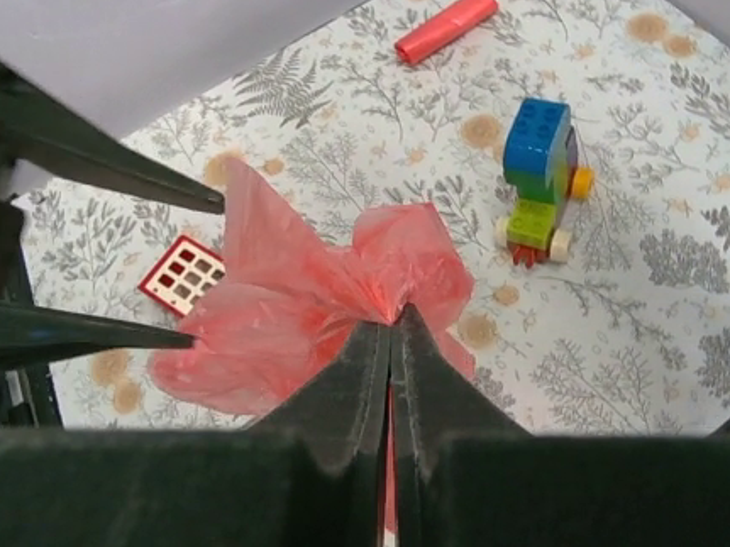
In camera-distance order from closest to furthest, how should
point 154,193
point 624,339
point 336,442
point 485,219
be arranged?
1. point 336,442
2. point 154,193
3. point 624,339
4. point 485,219

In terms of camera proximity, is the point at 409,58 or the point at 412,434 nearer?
the point at 412,434

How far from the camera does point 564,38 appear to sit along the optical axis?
657 mm

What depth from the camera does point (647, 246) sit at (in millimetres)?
535

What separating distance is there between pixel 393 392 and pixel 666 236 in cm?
50.4

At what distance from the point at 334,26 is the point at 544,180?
1.277 feet

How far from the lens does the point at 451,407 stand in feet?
0.293

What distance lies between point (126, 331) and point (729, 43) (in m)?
0.621

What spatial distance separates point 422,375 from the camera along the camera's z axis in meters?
0.102

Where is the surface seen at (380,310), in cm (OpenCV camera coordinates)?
(0.3, 0.8, 14.4)

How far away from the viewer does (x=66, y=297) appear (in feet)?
2.182

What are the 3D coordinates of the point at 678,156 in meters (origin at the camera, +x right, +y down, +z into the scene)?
(0.275, -0.102, 0.564)

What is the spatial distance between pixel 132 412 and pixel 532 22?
21.39 inches

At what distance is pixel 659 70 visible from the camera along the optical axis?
0.610 meters

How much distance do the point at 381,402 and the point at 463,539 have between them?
0.060 meters

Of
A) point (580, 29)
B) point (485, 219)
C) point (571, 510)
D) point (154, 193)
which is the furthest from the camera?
point (580, 29)

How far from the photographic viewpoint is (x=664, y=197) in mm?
551

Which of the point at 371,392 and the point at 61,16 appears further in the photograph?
the point at 61,16

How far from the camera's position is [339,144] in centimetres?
66.7

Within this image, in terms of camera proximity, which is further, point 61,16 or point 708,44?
point 61,16

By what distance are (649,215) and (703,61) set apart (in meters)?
0.181

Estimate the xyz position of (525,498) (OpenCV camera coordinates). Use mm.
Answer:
(8, 11, 33)

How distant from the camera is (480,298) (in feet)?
1.812
